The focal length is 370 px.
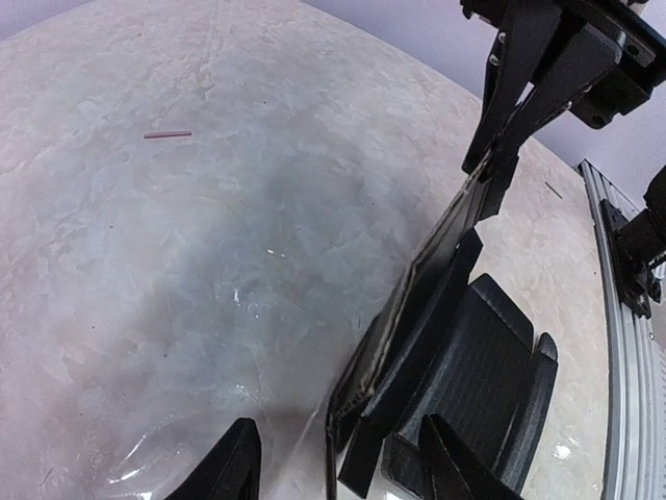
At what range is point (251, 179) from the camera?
0.24 metres

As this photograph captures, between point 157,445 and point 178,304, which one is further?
point 178,304

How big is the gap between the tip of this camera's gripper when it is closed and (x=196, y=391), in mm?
92

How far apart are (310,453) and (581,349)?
253 mm

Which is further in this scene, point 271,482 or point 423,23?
point 423,23

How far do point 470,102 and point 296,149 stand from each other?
31.4 cm

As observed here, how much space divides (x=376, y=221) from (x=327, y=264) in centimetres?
5.6

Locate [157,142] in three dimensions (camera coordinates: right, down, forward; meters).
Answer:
(-0.124, -0.076, 0.231)

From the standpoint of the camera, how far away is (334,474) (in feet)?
0.51

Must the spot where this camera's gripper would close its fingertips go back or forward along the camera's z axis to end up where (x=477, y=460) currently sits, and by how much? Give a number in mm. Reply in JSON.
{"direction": "back", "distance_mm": 27}

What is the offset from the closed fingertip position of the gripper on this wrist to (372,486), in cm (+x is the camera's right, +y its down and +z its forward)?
(1.8, 6.7, 6.3)

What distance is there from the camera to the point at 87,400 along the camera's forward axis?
5.26 inches

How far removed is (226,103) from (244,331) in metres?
0.19

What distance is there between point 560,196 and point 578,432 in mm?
302

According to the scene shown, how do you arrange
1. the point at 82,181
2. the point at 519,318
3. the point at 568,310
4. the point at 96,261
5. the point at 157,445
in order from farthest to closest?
the point at 568,310 → the point at 519,318 → the point at 82,181 → the point at 96,261 → the point at 157,445

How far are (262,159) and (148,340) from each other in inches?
5.84

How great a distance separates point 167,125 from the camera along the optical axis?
24.2 centimetres

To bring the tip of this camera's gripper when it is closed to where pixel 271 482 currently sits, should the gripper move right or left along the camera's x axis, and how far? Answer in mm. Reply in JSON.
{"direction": "left", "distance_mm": 30}

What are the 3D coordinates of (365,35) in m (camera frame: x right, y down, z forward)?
(0.046, -0.309, 0.468)

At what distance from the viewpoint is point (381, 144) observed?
31.7cm

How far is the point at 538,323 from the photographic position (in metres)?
0.26

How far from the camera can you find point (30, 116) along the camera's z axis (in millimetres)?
202

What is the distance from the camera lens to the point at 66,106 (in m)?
0.22

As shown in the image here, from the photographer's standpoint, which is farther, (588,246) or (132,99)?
(588,246)

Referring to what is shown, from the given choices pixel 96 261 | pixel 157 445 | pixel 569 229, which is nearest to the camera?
pixel 157 445

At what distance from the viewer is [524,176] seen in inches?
15.41

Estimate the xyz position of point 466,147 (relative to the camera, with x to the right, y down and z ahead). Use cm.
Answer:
(14.4, -11.2, 37.2)
